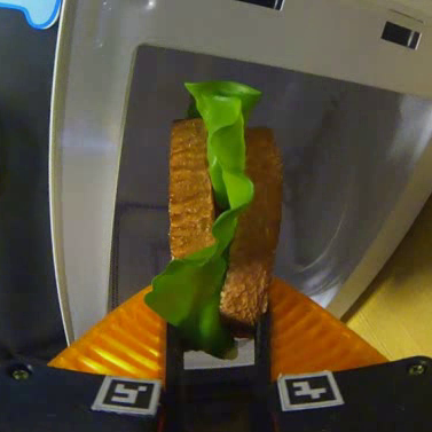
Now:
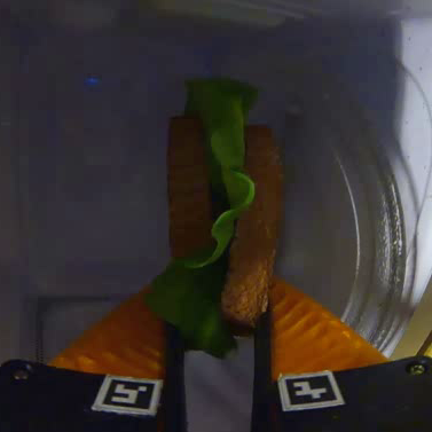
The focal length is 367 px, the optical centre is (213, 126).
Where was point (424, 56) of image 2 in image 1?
[411, 110]
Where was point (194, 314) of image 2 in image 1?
on the gripper
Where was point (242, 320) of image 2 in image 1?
on the gripper
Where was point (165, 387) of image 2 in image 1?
on the gripper
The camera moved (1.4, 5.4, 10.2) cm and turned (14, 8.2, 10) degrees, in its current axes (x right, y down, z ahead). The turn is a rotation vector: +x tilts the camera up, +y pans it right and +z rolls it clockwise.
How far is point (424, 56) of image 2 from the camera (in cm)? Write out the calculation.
Match in image 1: (411, 110)
Lens distortion: too large to triangulate
Estimated depth: about 12.6 cm
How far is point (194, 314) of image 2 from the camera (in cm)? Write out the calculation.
Match in image 1: it moves with the camera, so can't triangulate
Estimated depth: about 9.9 cm
